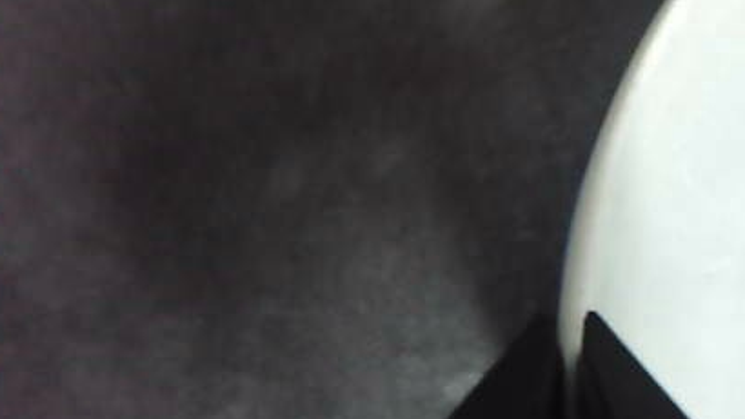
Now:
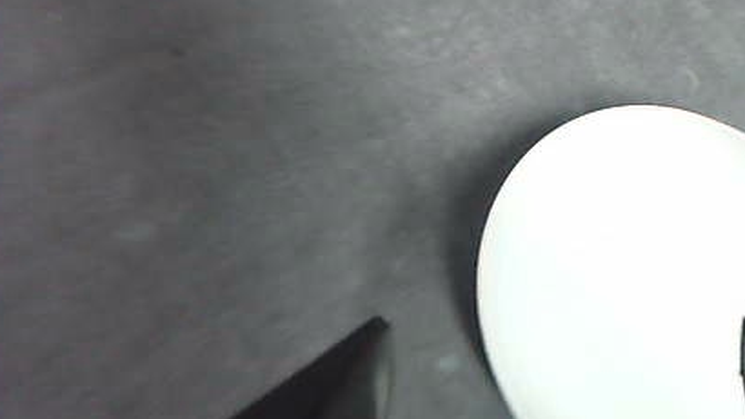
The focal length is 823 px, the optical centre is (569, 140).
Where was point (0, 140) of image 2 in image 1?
out of view
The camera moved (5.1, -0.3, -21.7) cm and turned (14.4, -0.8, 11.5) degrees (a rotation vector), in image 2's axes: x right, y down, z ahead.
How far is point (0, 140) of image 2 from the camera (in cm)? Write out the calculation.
In image 1: out of view, so can't triangulate
Depth: about 36.5 cm
